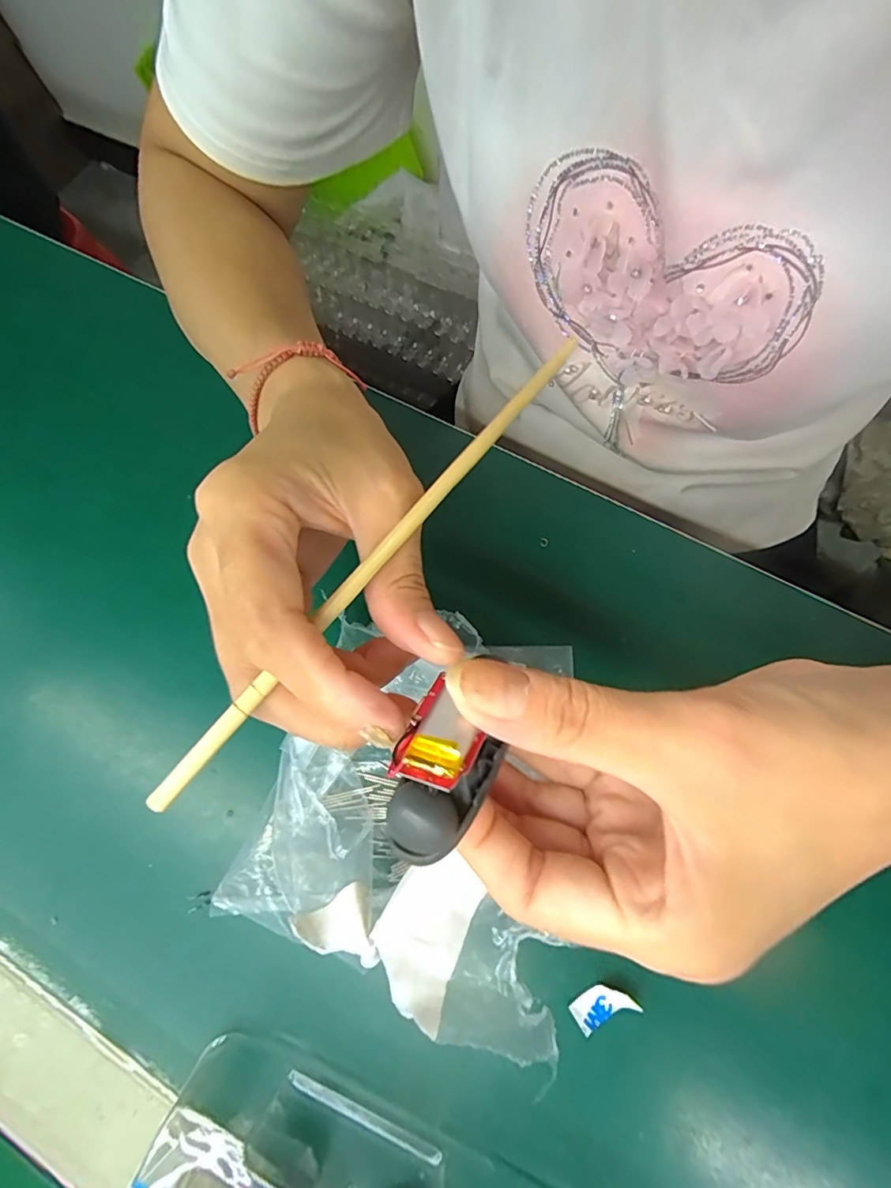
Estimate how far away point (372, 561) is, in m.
0.148
